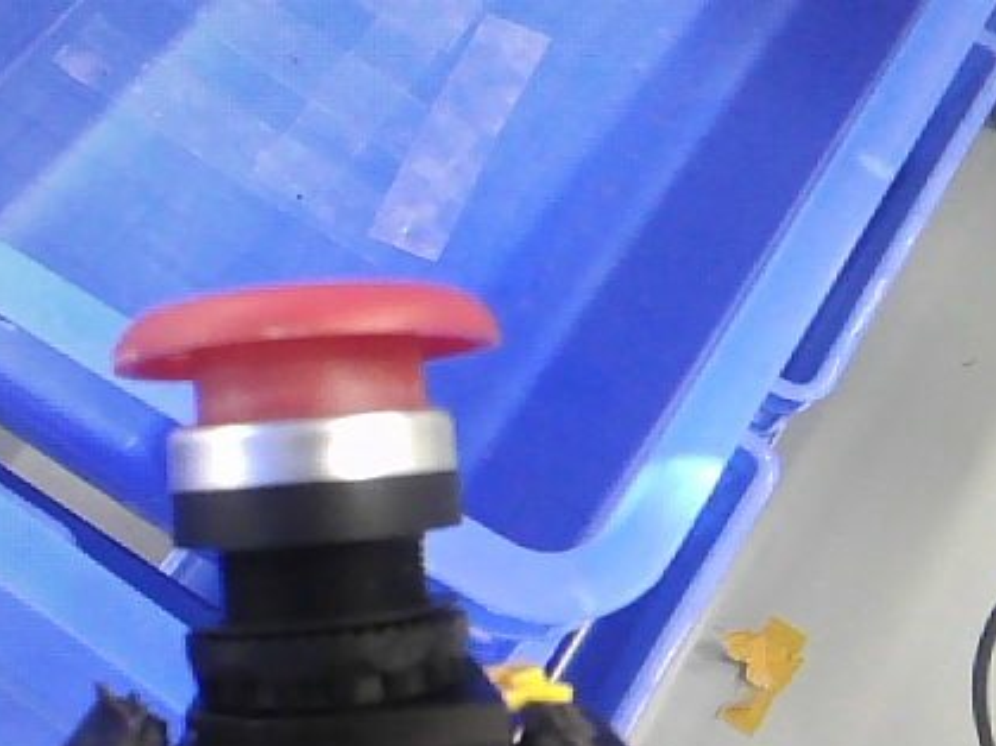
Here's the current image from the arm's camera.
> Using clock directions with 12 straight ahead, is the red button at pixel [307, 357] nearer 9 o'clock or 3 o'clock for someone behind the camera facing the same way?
9 o'clock
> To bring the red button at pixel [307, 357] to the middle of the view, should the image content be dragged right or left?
right
